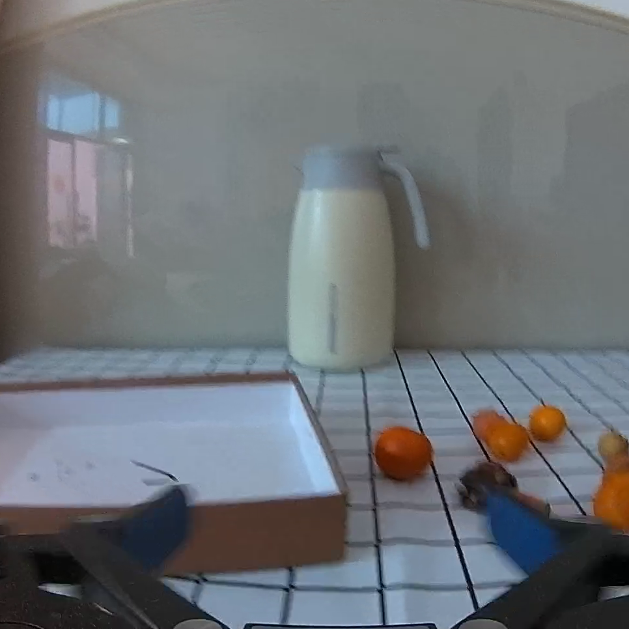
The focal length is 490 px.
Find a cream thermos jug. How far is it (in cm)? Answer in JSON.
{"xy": [342, 254], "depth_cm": 55.6}
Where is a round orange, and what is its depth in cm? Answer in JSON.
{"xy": [400, 448], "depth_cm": 33.5}
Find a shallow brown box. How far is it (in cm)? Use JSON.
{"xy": [32, 458], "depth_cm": 34.3}
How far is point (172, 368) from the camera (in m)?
0.606
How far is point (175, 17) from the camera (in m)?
0.572
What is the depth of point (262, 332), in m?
0.705
